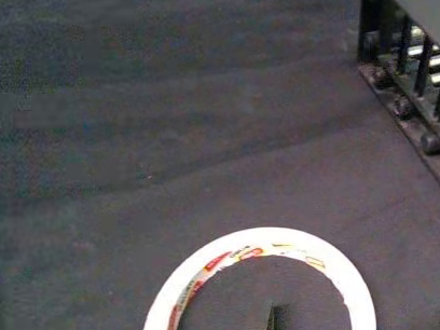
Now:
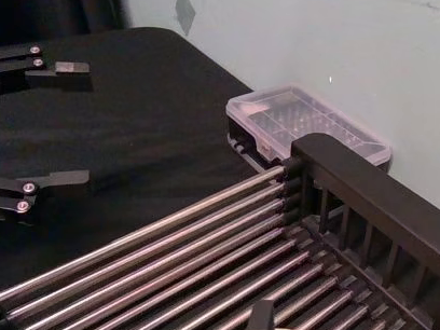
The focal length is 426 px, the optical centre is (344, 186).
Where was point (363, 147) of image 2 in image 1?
out of view
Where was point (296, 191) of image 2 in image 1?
out of view
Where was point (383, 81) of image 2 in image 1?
out of view
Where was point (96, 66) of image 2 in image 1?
out of view
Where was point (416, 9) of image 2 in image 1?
out of view
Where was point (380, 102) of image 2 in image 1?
out of view
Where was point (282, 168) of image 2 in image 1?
out of view
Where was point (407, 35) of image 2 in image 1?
out of view
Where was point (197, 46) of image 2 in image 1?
out of view
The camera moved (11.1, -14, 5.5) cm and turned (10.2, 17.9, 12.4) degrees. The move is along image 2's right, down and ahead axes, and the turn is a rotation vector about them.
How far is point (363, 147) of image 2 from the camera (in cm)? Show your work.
Same point in image 1: out of view, so can't triangulate
Depth ≈ 38.8 cm
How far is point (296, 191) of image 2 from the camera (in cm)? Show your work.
Same point in image 1: out of view, so can't triangulate
Depth ≈ 32.9 cm
